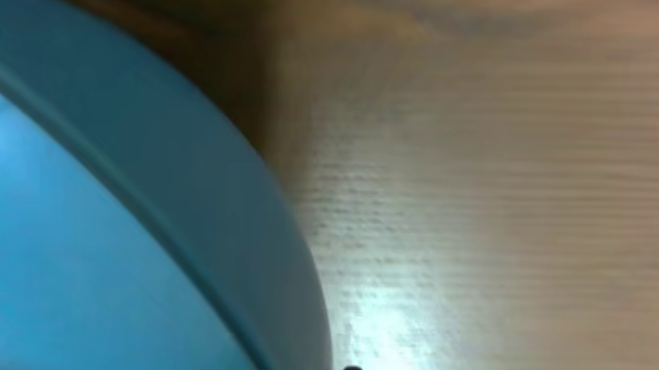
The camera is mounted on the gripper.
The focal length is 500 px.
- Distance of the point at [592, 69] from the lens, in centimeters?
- 16.0 cm
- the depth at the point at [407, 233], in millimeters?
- 176 mm
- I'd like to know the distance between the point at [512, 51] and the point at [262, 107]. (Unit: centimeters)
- 8.0 cm
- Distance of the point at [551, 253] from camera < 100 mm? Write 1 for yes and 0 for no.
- 0
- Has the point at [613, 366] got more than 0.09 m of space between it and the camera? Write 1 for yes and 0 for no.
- 1
